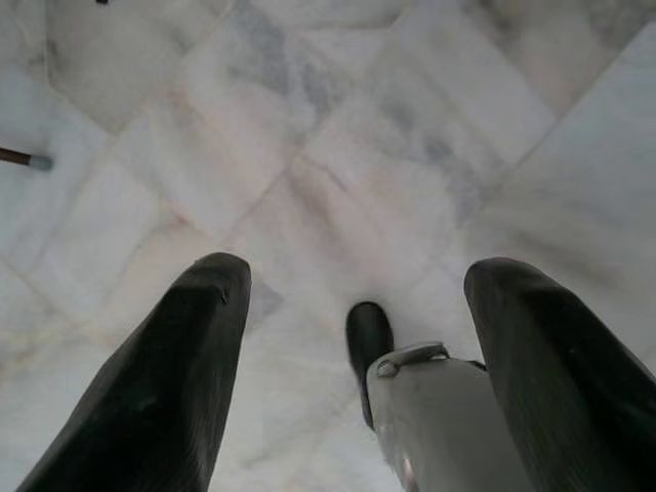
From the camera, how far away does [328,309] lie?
64.8 centimetres

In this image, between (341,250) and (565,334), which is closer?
(565,334)

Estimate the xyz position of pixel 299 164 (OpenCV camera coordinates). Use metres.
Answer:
(-0.052, -0.132, 0.672)

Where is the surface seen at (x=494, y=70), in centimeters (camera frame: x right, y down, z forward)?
(26.0, -28.2, 66.1)

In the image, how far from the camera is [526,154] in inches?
25.44

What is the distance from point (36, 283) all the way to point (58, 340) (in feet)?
0.346

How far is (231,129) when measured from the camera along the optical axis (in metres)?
0.687

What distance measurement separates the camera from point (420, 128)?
2.169 feet

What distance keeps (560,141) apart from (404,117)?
0.245 meters

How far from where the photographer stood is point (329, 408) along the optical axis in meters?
0.638

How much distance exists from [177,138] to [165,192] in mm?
92

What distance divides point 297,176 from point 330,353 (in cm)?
28.4

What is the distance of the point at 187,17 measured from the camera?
2.345 ft

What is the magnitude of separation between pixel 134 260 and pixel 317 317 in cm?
31.6

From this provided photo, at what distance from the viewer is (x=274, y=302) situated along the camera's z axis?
65.6cm

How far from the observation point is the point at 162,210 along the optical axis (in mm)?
685

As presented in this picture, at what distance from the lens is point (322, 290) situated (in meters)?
0.651

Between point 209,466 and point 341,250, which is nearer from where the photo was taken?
point 209,466

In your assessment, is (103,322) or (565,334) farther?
(103,322)

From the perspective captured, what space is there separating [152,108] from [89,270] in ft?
0.958

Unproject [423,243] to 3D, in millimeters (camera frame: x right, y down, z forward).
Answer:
(142, -5, 644)
